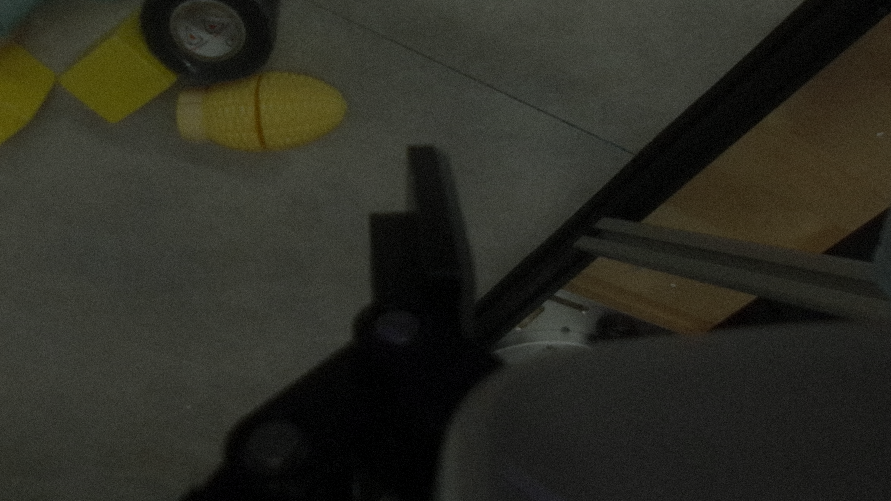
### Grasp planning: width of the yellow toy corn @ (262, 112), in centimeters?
3.6

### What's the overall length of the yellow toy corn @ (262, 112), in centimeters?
7.9

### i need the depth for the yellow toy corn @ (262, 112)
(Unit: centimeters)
36.2

